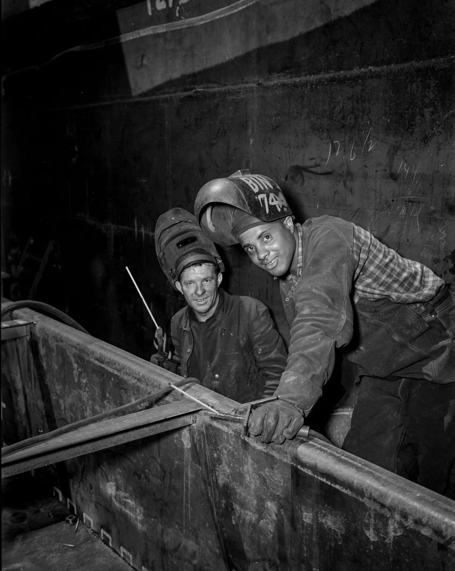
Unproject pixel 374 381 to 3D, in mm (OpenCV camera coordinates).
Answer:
(749, 489, 2836)

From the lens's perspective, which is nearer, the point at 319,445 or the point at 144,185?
the point at 319,445

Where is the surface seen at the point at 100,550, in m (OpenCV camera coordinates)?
(-0.75, 1.58, 3.32)

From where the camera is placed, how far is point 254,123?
4242 millimetres

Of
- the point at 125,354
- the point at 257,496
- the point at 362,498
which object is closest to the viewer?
the point at 362,498

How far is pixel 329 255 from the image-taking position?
7.04 feet

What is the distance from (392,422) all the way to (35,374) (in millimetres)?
2547

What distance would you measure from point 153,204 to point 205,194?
2867 millimetres

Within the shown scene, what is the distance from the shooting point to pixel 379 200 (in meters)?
3.47

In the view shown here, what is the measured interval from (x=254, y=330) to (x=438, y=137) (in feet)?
4.96

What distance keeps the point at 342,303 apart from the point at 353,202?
171cm

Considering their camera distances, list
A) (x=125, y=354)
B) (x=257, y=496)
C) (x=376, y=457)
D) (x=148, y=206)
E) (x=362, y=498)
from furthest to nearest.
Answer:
(x=148, y=206) → (x=125, y=354) → (x=376, y=457) → (x=257, y=496) → (x=362, y=498)

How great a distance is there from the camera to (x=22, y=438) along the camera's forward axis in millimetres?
4316

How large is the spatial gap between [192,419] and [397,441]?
3.38 feet

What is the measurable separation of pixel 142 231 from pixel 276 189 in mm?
3226

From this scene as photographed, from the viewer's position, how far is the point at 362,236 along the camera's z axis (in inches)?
91.0

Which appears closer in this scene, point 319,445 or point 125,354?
point 319,445

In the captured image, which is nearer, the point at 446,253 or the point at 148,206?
the point at 446,253

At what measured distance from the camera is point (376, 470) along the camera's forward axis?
1.88m

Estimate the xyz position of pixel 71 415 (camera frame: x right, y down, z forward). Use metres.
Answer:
(-1.03, 0.86, 3.69)

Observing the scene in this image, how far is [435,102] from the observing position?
3102 millimetres

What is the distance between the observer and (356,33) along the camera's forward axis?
342 centimetres

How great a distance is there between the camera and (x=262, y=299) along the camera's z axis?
4414 millimetres
